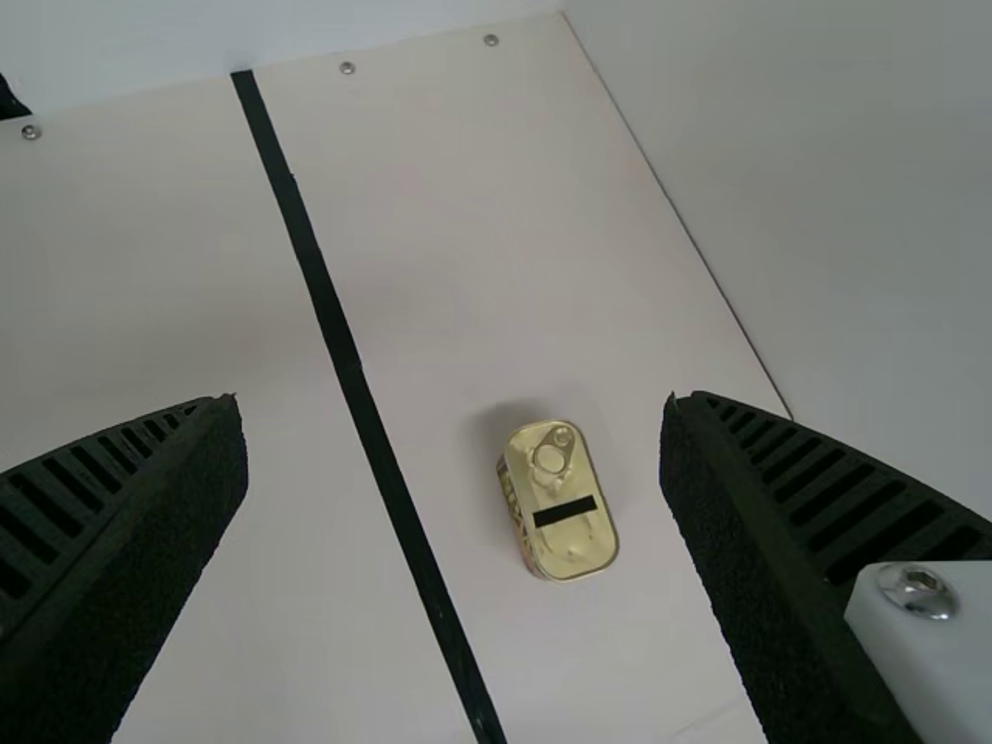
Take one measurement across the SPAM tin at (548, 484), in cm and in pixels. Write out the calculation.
Real size ≈ 10.0 cm
Edge pixels: (529, 425), (580, 577)
Size in the image = √((580 - 529)² + (577 - 425)²) = 160 px
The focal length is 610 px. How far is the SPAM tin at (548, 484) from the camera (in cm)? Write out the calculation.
Distance = focal length · real size / size in the image = 610 · 10.0 / 160 = 38.1 cm
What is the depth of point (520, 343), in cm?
47.5
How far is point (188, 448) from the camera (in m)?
0.095
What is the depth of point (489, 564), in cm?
41.5
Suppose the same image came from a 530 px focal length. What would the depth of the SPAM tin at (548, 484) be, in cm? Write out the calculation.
Distance = focal length · real size / size in the image = 530 · 10.0 / 160 = 33.1 cm
